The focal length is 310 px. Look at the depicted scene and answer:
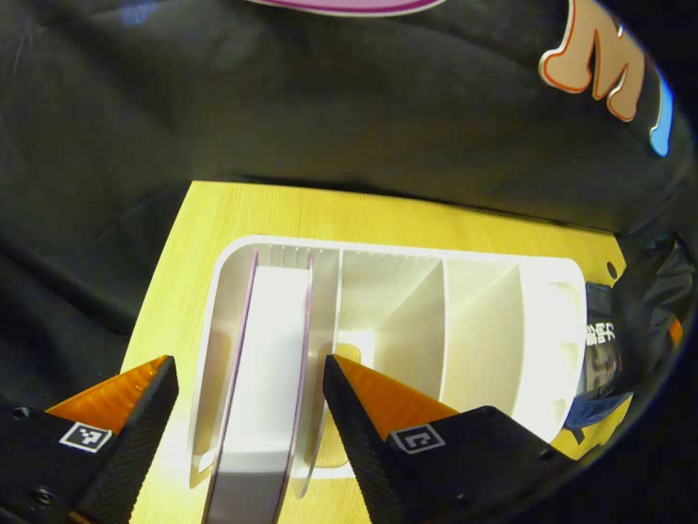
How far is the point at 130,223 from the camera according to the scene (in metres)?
0.375

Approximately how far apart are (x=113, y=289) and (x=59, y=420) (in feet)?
1.495

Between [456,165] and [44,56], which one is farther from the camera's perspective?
[456,165]

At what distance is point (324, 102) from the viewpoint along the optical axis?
28.1cm

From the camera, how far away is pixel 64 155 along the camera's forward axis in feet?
0.756

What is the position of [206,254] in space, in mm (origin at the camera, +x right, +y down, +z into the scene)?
(-177, -9, 345)

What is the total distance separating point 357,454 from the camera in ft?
0.296

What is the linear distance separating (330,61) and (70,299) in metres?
0.554

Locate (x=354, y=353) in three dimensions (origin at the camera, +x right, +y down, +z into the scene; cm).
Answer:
(1.1, 11.9, 33.6)

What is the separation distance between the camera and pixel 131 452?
0.194 ft

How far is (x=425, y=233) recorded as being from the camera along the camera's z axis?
47.0 cm

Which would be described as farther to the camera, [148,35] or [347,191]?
[347,191]

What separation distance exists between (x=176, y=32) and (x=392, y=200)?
1.323 feet

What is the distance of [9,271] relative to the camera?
251 mm

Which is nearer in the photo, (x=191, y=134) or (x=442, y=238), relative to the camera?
(x=191, y=134)

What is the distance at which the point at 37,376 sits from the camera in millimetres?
259

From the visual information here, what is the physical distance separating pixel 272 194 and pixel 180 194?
0.141 meters
